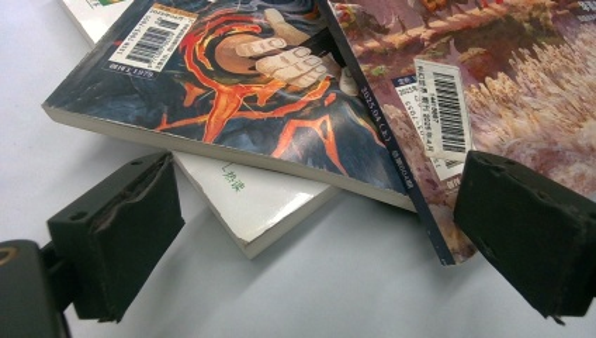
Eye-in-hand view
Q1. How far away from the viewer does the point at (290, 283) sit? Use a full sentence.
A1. From the lens, the point at (290, 283) is about 10.2cm away.

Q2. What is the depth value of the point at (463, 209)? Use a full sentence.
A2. From the viewpoint of this photo, the point at (463, 209) is 8.5cm away.

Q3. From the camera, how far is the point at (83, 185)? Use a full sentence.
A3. In this image, the depth of the point at (83, 185) is roughly 11.4cm.

